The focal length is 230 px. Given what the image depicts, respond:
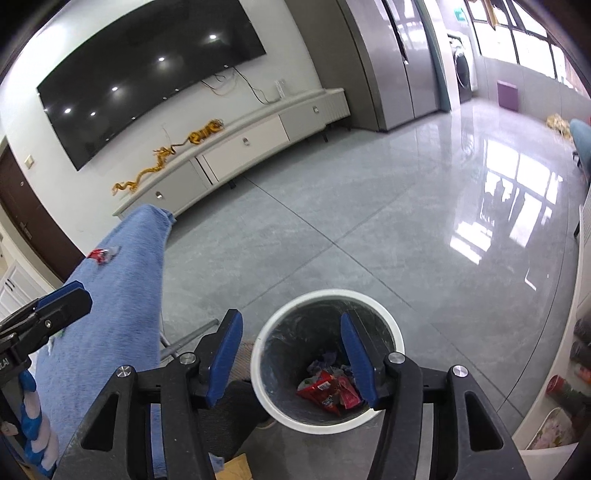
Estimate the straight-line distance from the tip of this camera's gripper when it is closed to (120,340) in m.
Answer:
0.235

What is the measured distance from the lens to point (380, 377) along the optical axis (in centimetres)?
7.0

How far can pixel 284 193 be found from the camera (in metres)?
1.238

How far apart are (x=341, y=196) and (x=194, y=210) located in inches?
42.25

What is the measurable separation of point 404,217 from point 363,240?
8.21 inches

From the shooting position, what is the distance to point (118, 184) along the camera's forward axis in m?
1.124

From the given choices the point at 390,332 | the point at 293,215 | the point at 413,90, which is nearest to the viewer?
the point at 390,332

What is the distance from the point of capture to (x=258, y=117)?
1.255 metres

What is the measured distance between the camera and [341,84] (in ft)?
4.406

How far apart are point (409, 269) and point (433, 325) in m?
0.210

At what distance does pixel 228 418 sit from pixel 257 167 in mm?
1661

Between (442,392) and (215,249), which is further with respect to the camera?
(215,249)

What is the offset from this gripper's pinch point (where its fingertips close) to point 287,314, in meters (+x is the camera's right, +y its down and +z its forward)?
(-0.009, 0.070, 0.283)

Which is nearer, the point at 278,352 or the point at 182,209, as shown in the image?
the point at 278,352

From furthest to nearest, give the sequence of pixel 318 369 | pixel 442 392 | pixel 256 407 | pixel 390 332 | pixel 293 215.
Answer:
pixel 293 215, pixel 318 369, pixel 256 407, pixel 390 332, pixel 442 392

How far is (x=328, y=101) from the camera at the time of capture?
137.8 cm

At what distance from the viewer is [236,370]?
1.767 feet

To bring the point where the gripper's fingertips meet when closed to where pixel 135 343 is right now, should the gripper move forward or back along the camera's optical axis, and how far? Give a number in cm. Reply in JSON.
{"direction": "forward", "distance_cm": 8.8}

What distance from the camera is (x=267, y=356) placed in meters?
0.382

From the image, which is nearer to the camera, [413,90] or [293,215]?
[293,215]

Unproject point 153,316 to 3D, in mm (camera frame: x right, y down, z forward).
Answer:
(-208, 89, 289)

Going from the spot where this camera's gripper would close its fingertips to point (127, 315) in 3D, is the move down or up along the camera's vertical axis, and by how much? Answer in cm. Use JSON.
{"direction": "down", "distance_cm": 4.2}

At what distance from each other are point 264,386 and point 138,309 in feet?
0.763

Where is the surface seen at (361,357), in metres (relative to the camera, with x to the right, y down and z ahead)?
(0.029, 0.042, 0.086)

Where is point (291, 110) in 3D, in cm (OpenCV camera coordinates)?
(-0.3, -100.0, 131.0)

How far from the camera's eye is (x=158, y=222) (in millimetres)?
499

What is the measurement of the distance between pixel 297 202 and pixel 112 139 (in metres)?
1.360
